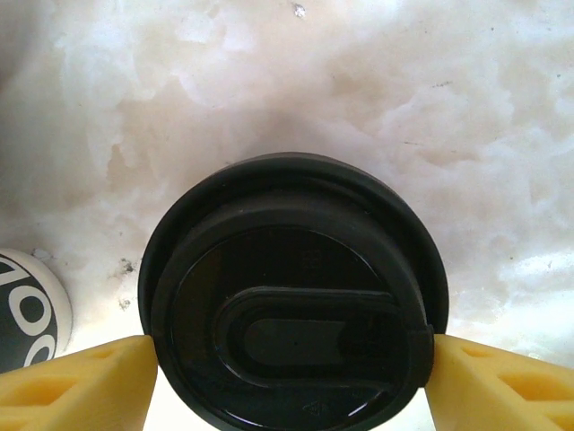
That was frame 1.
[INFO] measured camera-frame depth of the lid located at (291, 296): 3.3 inches.
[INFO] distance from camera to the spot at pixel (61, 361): 3.0 inches.
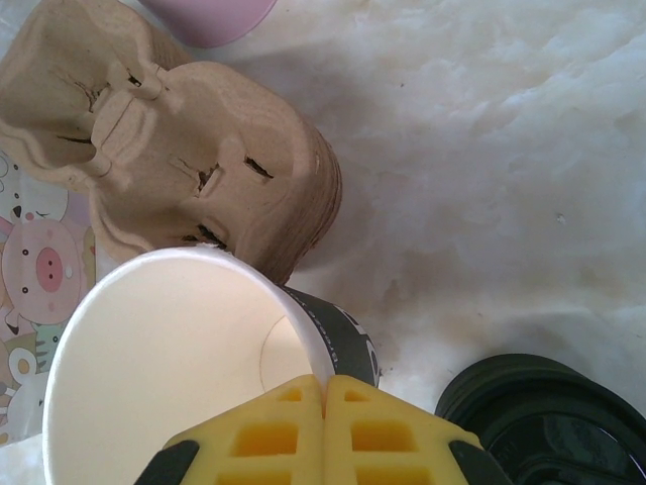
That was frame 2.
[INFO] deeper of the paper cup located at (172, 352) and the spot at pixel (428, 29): The spot at pixel (428, 29).
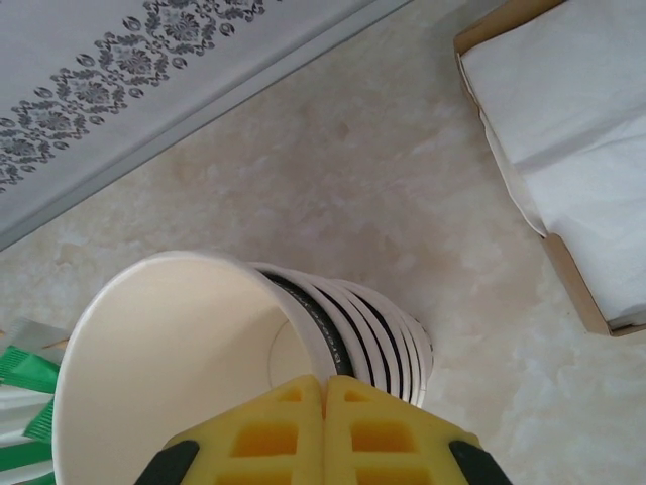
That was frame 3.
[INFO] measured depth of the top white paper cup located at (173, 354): 5.7 inches.
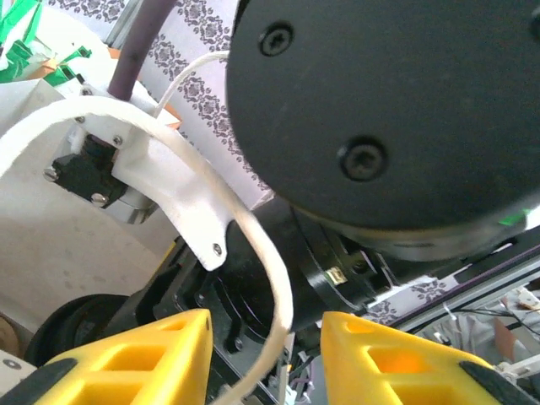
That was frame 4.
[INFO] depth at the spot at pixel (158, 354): 2.8 inches.
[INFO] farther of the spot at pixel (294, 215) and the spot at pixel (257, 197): The spot at pixel (257, 197).
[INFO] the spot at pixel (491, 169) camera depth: 1.6 inches.
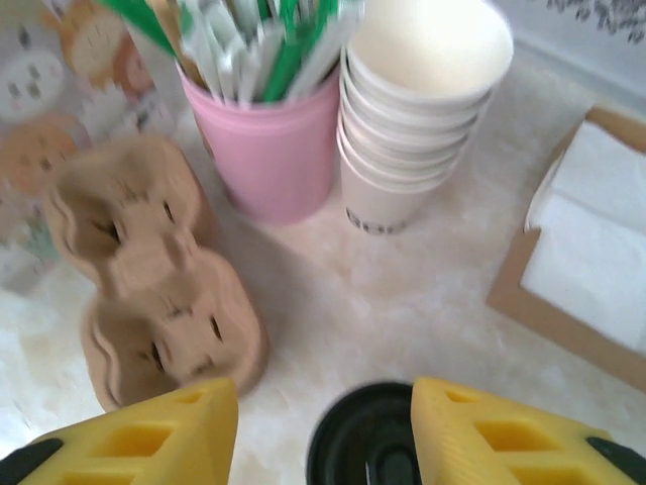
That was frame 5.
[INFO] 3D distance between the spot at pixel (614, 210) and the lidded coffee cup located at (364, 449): 11.8 inches.
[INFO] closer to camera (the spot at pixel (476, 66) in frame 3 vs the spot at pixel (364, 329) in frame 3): The spot at pixel (364, 329) in frame 3.
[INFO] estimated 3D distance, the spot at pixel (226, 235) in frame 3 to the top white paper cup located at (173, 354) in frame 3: 9.7 inches.
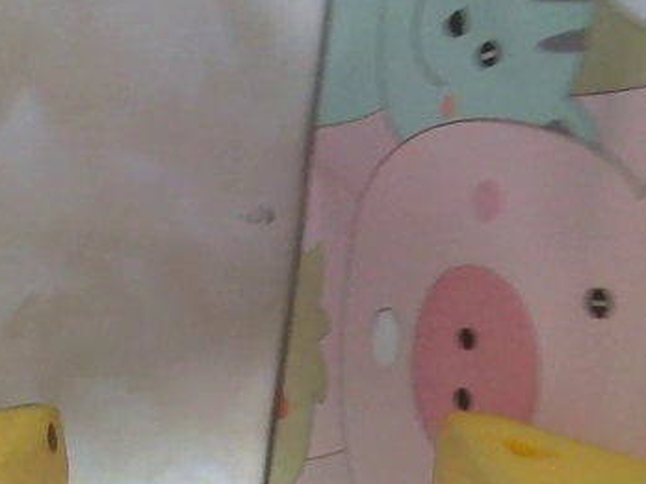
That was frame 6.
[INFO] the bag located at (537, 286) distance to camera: 3.8 inches.
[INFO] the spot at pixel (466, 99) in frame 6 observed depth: 4.1 inches.
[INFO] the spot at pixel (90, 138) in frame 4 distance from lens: 4.6 inches.
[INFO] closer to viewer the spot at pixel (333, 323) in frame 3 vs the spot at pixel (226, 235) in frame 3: The spot at pixel (333, 323) in frame 3.
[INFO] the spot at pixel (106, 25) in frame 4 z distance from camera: 31.8 inches.
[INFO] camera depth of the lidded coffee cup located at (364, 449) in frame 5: 7.8 inches.
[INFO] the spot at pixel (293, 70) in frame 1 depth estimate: 5.4 inches.
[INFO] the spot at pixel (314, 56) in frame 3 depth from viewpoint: 15.2 inches.
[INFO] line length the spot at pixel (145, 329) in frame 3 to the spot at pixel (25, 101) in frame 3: 14.9 inches.
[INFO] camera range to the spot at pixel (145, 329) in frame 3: 5.2 inches.
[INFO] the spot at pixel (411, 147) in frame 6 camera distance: 4.4 inches.
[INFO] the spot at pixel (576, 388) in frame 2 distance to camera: 6.1 inches.
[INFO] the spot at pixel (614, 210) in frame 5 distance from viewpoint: 13.3 inches.
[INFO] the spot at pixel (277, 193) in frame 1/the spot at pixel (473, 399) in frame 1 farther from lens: The spot at pixel (277, 193) in frame 1.
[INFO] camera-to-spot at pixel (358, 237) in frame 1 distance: 3.2 inches.
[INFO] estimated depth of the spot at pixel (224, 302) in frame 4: 5.1 inches.
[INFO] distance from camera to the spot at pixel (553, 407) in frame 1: 2.3 inches.
